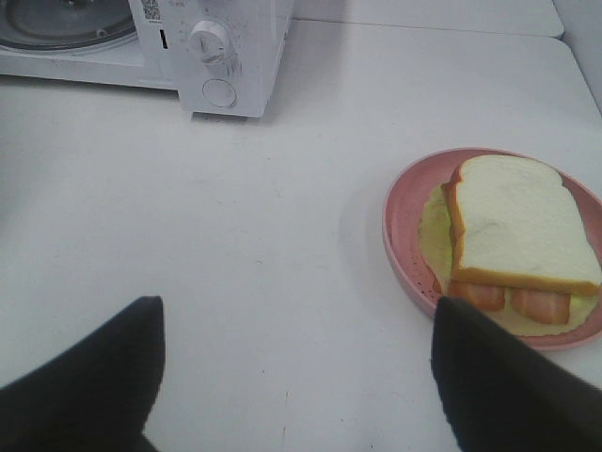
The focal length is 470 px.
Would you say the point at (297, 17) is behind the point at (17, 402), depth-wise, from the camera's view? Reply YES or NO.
YES
